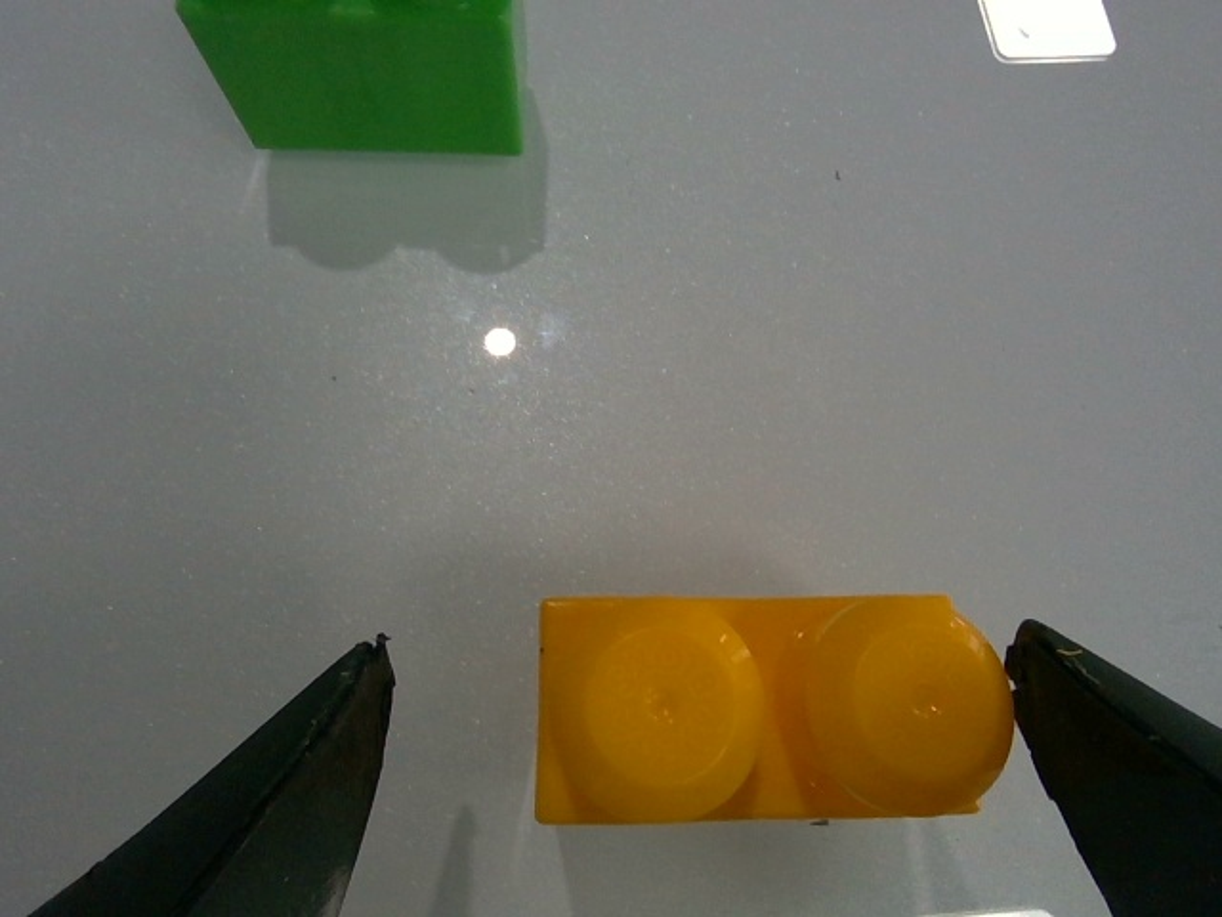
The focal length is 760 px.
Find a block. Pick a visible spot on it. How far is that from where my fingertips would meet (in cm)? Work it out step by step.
Where the fingertips would meet: pixel (677, 630), depth ≈ 10.2 cm
Block: pixel (854, 705), depth ≈ 9.3 cm
Forward = object depth - fingertip depth = 9.3 - 10.2 = -0.9 cm
Right of the fingertips ≈ 2.1 cm
Down from the fingertips ≈ 0.7 cm
Distance = √(forward² + right² + down²) = √((-0.9)² + 2.1² + 0.7²) = 2.4 cm
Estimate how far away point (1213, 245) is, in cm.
18.9
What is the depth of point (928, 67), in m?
0.203
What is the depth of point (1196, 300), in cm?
18.4
